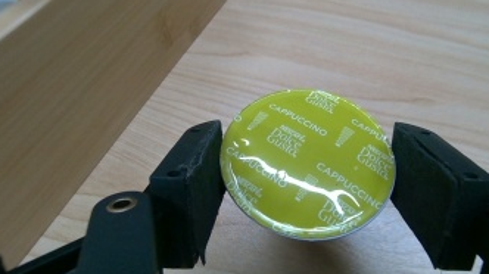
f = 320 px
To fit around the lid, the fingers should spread 1.8 inches.
